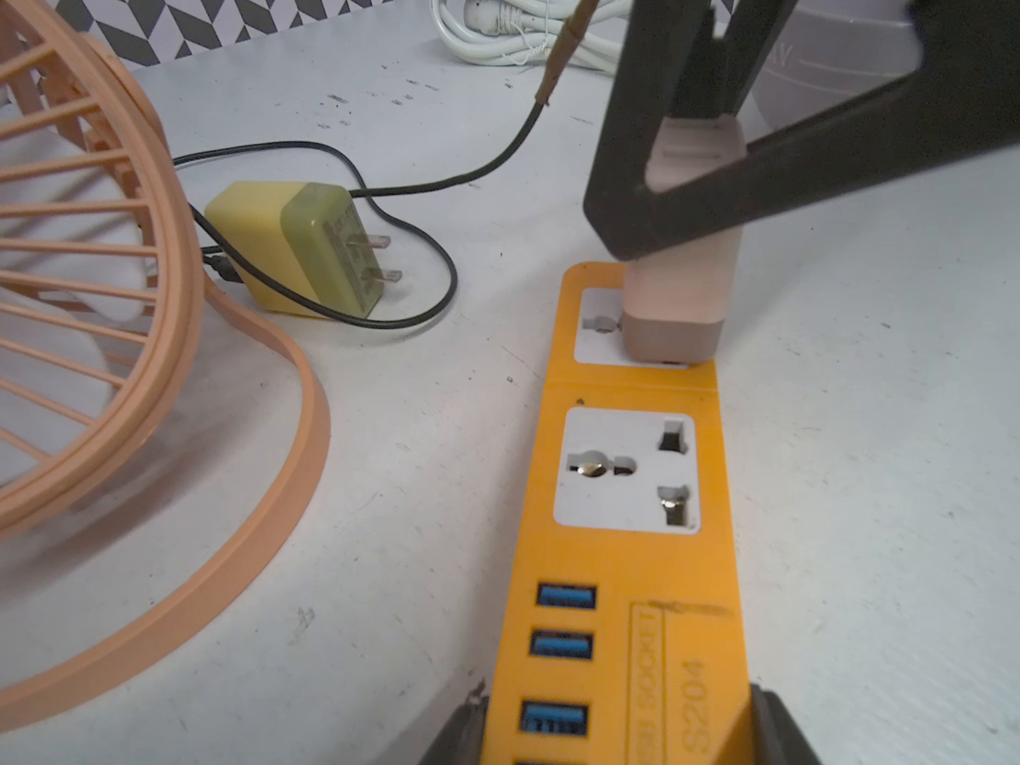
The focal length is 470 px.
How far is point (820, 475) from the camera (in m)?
0.15
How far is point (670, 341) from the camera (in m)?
0.13
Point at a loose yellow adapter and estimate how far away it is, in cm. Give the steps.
Location: (291, 251)
Edges: (274, 277), (344, 189)
Size in pixels = sqrt((344 - 274)**2 + (277 - 189)**2) = 112 px
Actual size ~ 4.3 cm
Distance = focal length * actual size / size in pixels = 470 * 4.3 / 112 = 18.0 cm
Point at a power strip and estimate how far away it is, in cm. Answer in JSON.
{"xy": [625, 554], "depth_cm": 10.6}
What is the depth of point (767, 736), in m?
0.08
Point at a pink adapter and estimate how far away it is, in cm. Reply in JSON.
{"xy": [669, 321], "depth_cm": 12.2}
